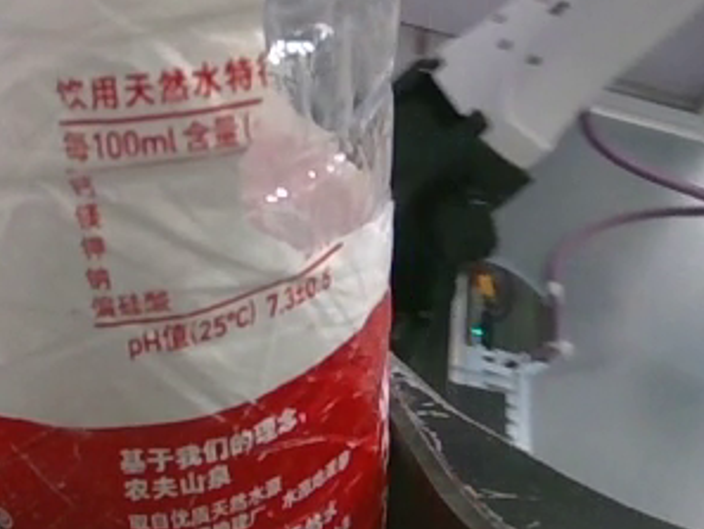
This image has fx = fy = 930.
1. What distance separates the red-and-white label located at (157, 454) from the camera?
8.0 cm
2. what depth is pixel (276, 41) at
7.2 cm
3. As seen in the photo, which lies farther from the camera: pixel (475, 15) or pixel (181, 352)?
Pixel (475, 15)
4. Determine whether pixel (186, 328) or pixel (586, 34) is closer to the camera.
Pixel (186, 328)
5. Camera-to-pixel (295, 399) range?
8.5 cm
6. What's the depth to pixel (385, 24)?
8.2 cm
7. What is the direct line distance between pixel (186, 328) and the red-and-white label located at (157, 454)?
1.3 cm
